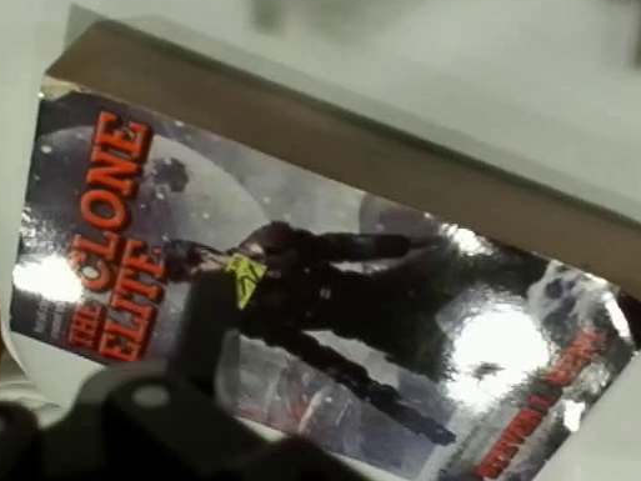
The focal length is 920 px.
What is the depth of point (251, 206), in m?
0.243
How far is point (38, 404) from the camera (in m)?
0.382
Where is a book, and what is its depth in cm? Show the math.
Location: (436, 334)
Edge pixels: (31, 164), (610, 382)
Size in pixels = sqrt((610 - 31)**2 + (382 - 164)**2) = 619 px
True size ~ 16.8 cm
Depth = focal length * true size / size in pixels = 920 * 16.8 / 619 = 25.0 cm
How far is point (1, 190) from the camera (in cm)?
30.9
